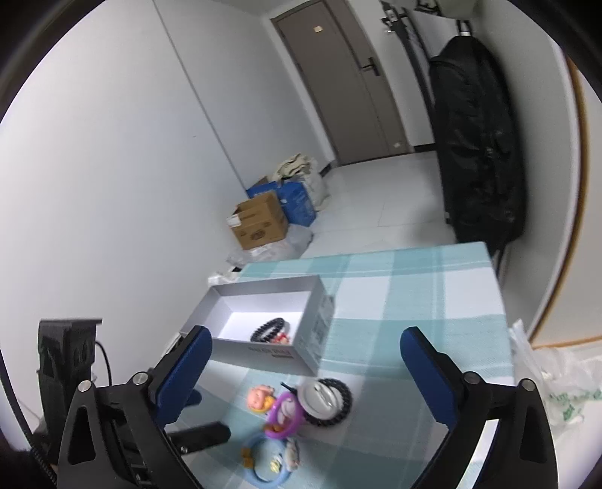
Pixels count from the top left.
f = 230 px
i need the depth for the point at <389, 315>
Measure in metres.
0.246 metres.
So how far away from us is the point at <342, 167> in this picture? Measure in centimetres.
Somewhere near 241.9 centimetres.
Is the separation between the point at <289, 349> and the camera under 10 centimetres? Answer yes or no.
no
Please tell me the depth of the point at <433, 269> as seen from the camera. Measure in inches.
10.6 inches.
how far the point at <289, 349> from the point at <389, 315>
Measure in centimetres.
Close to 12.2 centimetres.
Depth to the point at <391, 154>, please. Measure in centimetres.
Maybe 214.0 centimetres.
